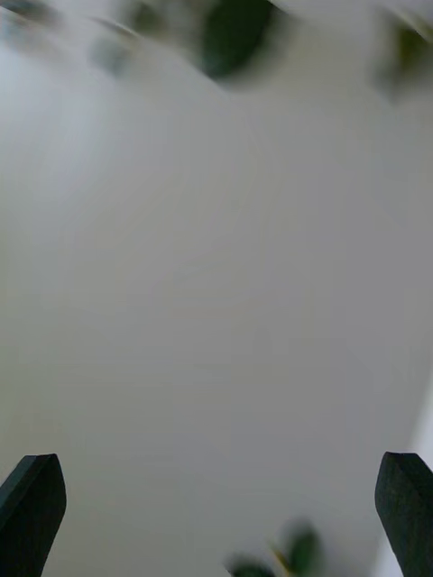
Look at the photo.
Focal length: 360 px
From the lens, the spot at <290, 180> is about 0.319 m away.
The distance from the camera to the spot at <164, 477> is 0.326 m.
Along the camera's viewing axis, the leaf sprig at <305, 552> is 0.265 m out.
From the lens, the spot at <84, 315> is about 0.397 m away.
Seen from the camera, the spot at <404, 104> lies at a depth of 0.287 m.
